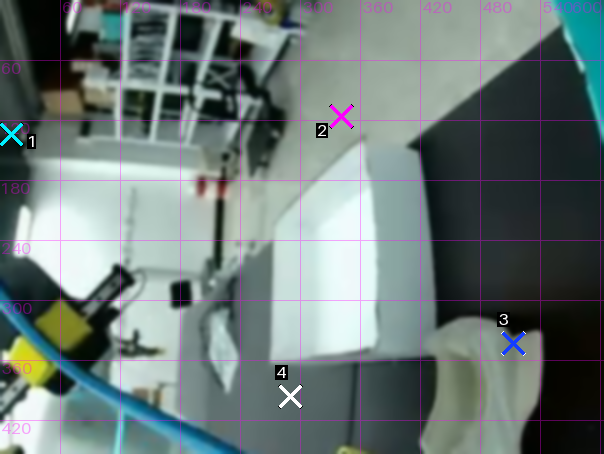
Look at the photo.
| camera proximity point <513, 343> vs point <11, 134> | point <513, 343> |
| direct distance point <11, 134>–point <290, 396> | 522.7 centimeters |
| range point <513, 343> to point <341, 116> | 242.1 centimeters |
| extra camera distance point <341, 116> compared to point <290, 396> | 171.2 centimeters |
